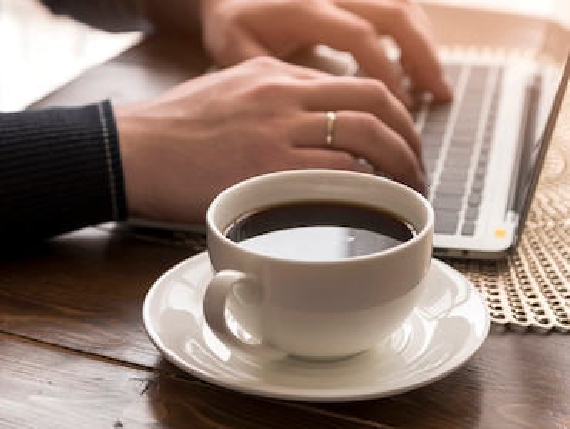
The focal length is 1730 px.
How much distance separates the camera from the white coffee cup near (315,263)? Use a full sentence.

Along the camera's viewing axis, the white coffee cup near (315,263) is 72.4 centimetres out.

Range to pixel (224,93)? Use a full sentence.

In this image, the depth of pixel (224,93) is roughly 94.6 centimetres.

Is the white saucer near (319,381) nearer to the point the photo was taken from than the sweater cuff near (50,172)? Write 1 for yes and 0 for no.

1

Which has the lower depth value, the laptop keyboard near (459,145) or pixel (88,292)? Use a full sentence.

Measured from the camera, the closer of the laptop keyboard near (459,145) and pixel (88,292) is pixel (88,292).

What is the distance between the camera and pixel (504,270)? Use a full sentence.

The camera is separated from pixel (504,270) by 86.1 centimetres.

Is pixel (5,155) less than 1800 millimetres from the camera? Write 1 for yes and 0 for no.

1

